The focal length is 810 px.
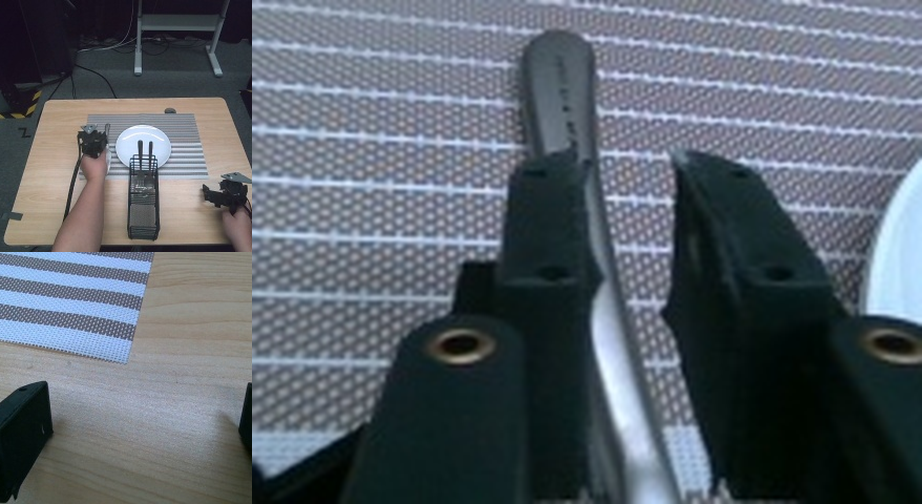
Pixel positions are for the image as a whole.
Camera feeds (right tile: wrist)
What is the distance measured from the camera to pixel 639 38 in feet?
0.665

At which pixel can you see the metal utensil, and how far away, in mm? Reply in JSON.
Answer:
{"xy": [575, 117], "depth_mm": 175}

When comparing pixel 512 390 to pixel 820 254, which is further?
pixel 820 254

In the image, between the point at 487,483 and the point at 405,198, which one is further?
the point at 405,198

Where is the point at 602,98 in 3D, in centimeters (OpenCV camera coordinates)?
(0.3, -3.6, 18.7)

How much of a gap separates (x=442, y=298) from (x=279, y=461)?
0.039 metres

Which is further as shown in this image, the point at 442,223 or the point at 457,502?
the point at 442,223

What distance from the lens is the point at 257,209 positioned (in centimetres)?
14.8

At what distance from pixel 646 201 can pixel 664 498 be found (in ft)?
0.252

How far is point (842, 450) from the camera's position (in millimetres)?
70

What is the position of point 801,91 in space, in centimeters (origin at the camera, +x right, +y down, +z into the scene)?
(5.5, -4.2, 20.7)

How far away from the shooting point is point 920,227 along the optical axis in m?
0.165

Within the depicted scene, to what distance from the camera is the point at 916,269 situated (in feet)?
0.526

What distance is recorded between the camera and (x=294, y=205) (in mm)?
150

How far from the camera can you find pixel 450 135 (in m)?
0.169

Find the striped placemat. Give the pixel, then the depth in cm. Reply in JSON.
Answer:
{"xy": [316, 142], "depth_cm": 16.0}

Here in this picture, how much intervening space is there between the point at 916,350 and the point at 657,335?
8.1 centimetres

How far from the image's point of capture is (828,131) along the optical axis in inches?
7.91

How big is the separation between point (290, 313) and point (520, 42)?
0.290 ft
